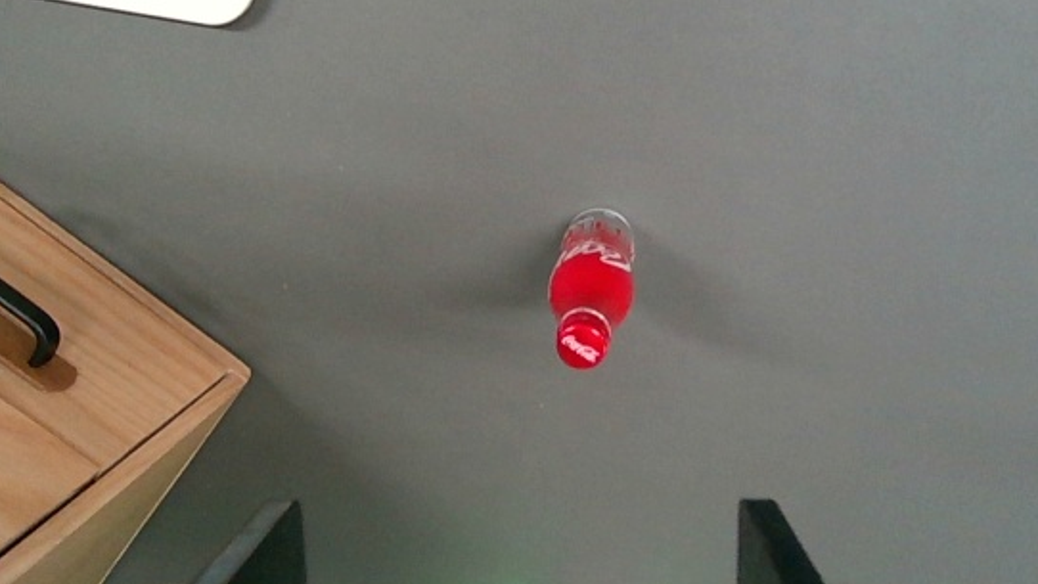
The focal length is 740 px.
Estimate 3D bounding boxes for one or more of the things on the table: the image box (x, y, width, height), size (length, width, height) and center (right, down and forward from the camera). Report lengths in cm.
1. red soda bottle: [548, 209, 86, 161], [4.6, 4.2, 18.7], [4.9, -1.5, 46.0] cm

